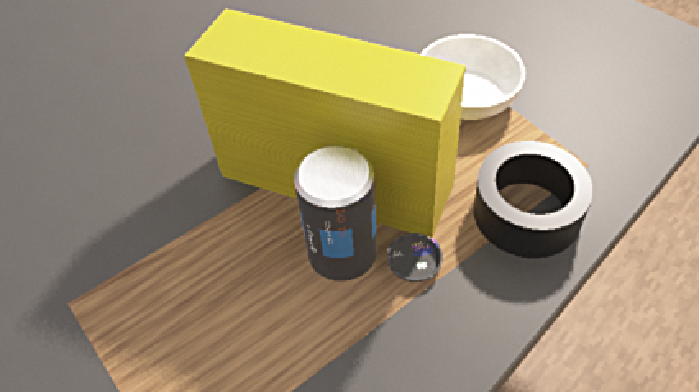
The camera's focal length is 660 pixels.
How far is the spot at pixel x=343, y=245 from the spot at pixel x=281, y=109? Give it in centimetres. 13.1
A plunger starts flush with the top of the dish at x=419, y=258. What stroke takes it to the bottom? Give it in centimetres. 0.9
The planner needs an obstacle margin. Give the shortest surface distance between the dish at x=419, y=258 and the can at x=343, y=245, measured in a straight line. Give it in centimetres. 1.0
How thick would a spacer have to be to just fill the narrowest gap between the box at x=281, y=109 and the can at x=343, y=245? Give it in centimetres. 1.2
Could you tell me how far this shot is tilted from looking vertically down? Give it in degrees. 38
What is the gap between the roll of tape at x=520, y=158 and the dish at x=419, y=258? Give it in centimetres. 4.9
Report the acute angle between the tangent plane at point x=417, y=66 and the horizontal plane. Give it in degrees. 0
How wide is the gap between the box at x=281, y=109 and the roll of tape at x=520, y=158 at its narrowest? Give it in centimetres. 2.6
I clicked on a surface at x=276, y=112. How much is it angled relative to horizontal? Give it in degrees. 90
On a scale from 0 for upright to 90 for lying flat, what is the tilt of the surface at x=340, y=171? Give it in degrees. 90
